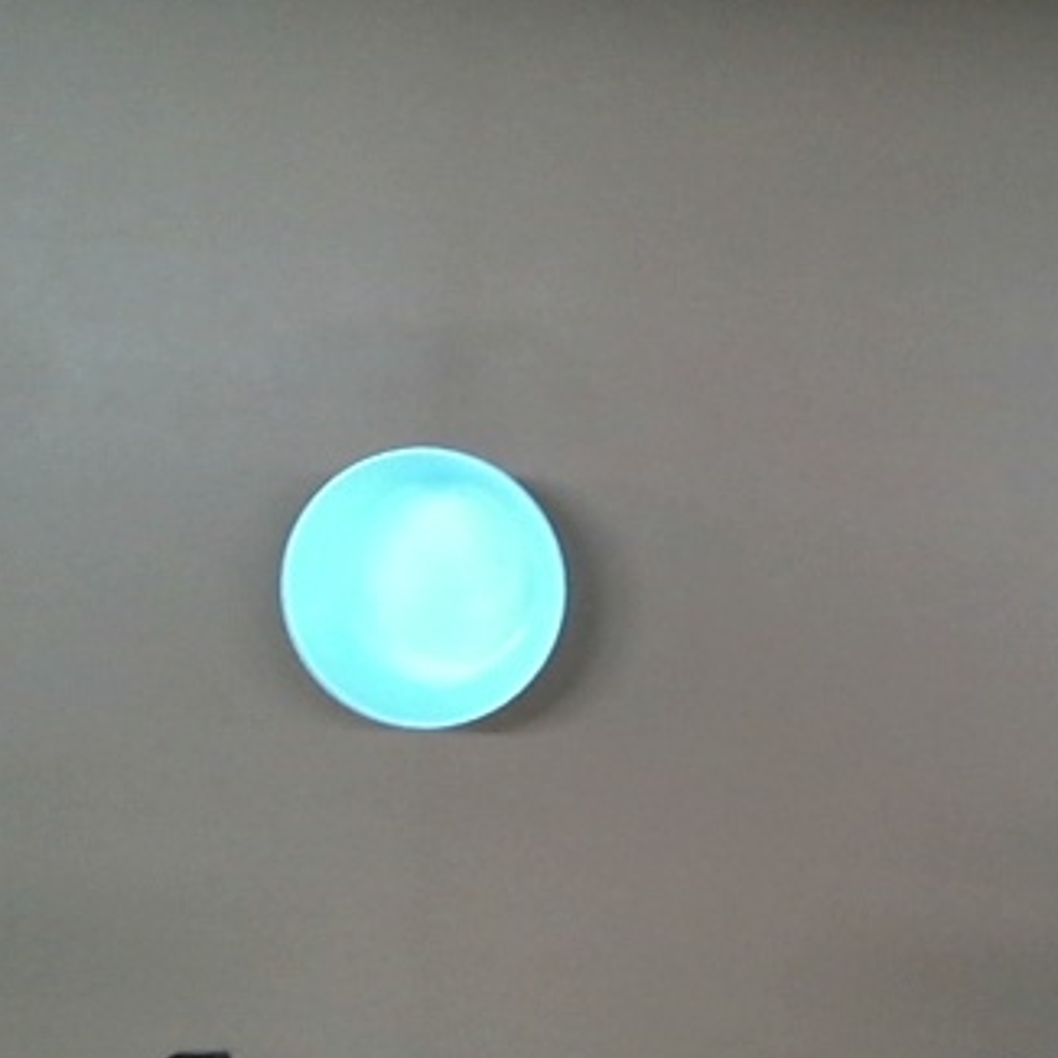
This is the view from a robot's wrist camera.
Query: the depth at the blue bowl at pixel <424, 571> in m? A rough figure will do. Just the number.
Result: 0.57
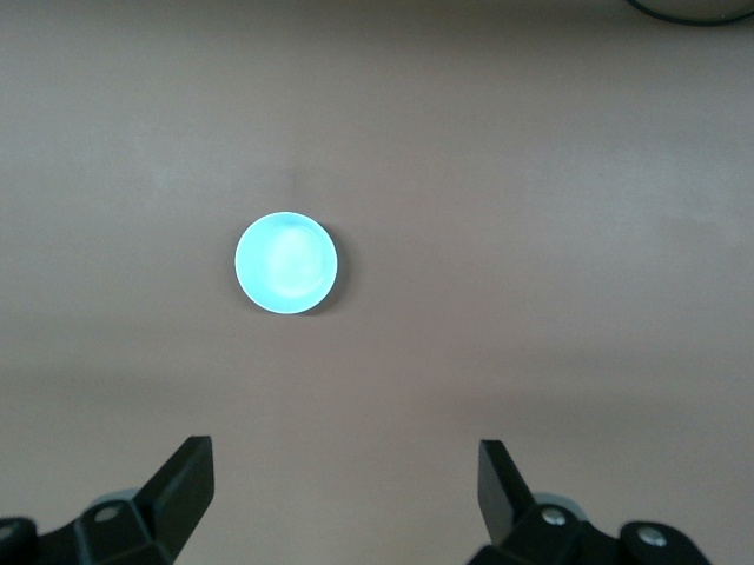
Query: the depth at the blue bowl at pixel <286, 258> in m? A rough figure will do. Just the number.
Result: 0.57
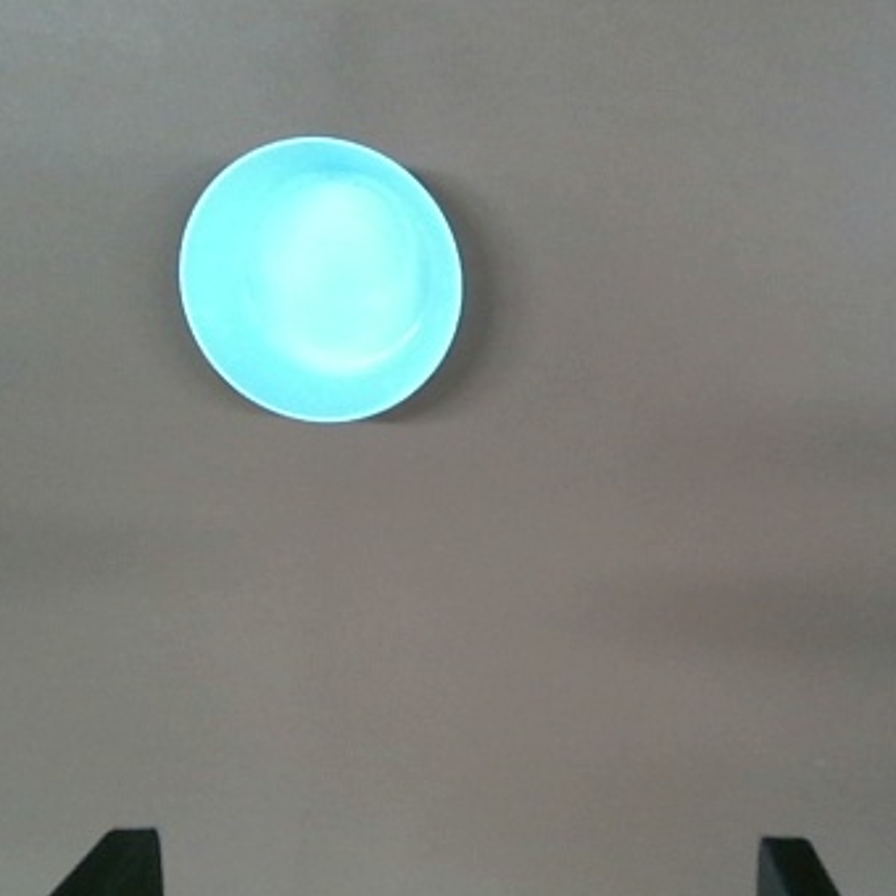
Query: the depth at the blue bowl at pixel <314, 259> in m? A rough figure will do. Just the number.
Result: 0.47
